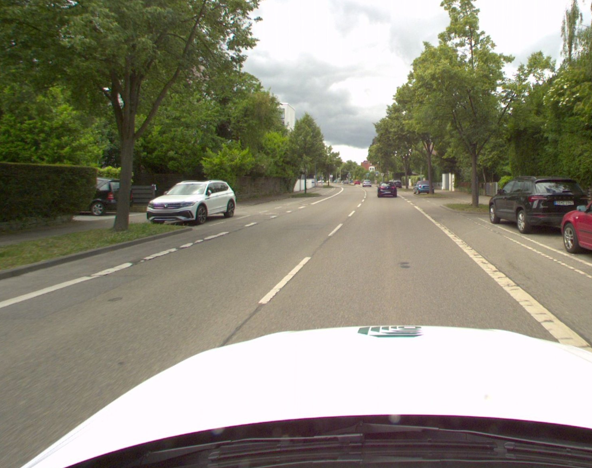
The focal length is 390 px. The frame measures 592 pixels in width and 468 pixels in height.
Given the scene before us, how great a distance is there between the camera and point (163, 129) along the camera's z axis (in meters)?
29.0

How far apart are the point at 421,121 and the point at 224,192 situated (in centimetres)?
997

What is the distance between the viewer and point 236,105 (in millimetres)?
30273

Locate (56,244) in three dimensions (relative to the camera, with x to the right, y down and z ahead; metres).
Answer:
(-5.30, 0.14, 10.62)

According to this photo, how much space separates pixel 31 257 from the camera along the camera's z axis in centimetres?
924

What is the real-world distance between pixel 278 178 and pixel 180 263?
3330 centimetres

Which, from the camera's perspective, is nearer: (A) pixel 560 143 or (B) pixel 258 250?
(B) pixel 258 250

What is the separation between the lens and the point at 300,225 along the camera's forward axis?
13.9 m

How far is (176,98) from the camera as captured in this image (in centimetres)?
1378

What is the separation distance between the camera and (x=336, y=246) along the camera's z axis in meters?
9.22

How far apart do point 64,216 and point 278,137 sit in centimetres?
2745

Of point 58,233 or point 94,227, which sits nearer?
point 58,233

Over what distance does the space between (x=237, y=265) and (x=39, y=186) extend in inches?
355

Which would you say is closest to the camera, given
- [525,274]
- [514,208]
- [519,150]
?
[525,274]

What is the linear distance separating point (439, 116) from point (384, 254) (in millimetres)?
12658

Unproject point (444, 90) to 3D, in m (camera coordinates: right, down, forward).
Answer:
(5.88, -5.58, 14.05)

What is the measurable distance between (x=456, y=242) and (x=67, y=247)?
29.6ft

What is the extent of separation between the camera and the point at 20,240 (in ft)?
39.4

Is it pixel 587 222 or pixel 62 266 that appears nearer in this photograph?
pixel 587 222

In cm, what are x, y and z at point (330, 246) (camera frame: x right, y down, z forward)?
(89, 29, 925)

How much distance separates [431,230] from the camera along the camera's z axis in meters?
11.2

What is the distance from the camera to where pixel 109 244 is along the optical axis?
35.0 ft

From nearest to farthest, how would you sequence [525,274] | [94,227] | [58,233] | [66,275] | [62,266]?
[525,274], [66,275], [62,266], [58,233], [94,227]
